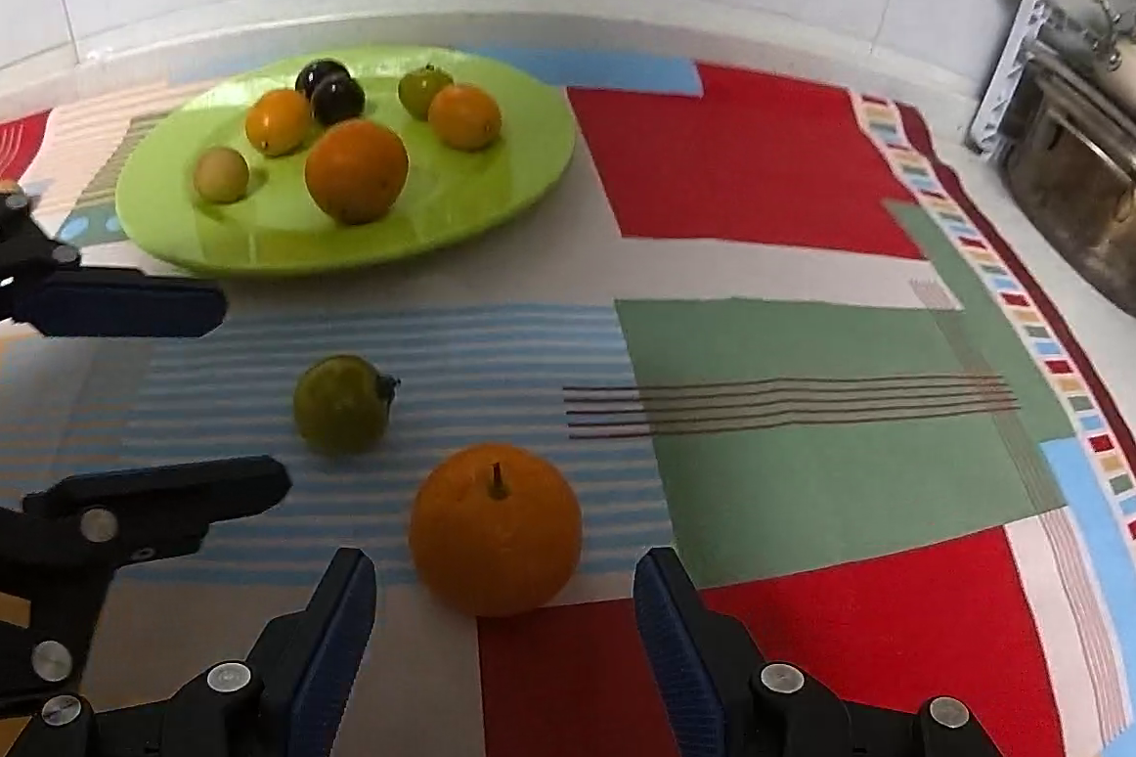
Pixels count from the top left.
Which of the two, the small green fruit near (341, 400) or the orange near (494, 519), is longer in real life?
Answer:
The orange.
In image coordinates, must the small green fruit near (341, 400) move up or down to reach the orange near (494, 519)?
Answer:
Down.
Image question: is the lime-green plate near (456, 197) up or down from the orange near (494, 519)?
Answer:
Up.
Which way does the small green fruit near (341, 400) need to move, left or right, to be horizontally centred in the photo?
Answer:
Right.
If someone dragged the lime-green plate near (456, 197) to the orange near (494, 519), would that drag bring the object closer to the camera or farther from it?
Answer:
Closer.
